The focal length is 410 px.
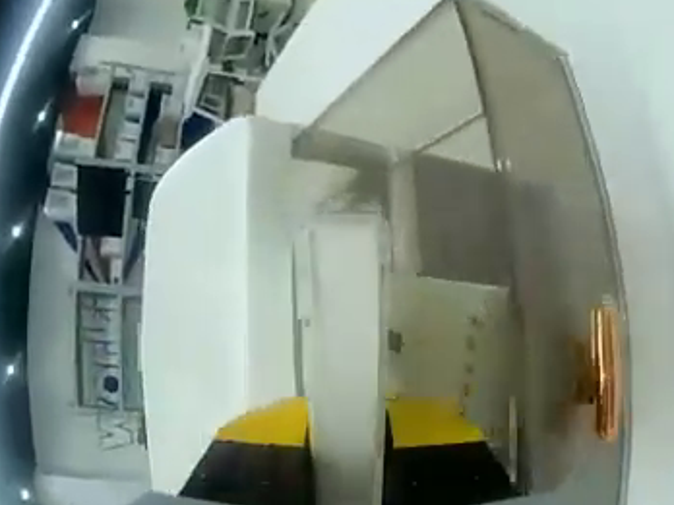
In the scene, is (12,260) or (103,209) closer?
(103,209)

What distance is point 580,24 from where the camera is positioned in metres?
0.24

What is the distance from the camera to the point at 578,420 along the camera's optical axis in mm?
84

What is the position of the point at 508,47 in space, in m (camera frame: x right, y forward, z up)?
(0.050, 0.100, 0.058)

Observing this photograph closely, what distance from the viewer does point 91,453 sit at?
396.2cm

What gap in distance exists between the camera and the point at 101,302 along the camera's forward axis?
433.2 cm

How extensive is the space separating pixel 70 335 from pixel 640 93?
536.6cm

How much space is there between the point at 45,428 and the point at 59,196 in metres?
2.90

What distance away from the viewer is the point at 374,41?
517mm

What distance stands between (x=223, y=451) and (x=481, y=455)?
0.06 metres

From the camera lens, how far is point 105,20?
14.294 ft

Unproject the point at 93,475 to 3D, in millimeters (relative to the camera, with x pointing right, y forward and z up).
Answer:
(-3002, 3884, -2874)

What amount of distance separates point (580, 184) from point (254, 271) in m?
0.12

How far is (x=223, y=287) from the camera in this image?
0.568ft

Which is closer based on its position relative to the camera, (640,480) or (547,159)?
(547,159)

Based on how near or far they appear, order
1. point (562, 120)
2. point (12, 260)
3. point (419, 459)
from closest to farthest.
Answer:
1. point (419, 459)
2. point (562, 120)
3. point (12, 260)

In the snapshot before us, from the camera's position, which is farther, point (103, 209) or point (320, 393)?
point (103, 209)

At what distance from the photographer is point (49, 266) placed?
4.18 metres

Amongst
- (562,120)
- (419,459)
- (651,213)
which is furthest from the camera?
(651,213)

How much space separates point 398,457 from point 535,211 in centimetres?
6.6

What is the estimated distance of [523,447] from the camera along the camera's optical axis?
80 millimetres

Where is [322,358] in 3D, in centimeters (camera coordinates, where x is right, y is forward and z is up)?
(-0.3, 8.5, -2.3)

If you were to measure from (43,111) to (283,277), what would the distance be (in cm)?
544.2
